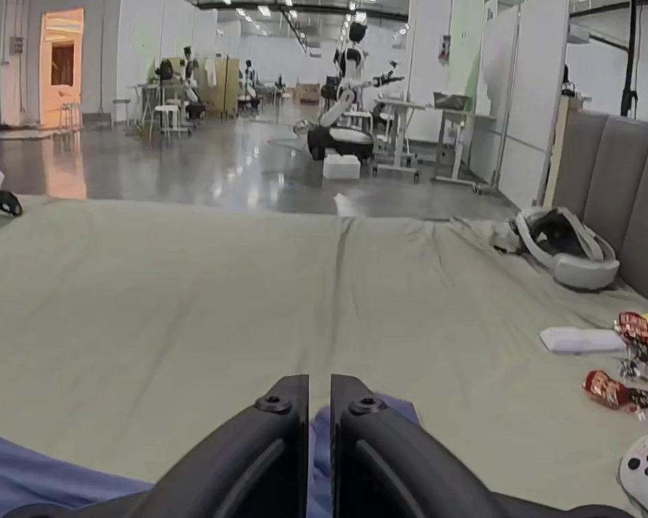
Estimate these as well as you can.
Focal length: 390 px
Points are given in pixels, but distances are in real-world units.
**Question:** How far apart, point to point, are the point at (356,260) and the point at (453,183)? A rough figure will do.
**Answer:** 330 cm

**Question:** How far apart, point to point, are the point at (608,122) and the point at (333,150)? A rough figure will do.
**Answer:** 338 cm

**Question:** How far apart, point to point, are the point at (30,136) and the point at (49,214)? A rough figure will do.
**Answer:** 599 cm

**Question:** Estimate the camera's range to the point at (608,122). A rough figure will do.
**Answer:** 71 cm

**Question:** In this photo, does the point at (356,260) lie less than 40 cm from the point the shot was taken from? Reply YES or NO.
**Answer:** NO

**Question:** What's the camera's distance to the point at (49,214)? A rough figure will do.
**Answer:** 81 cm

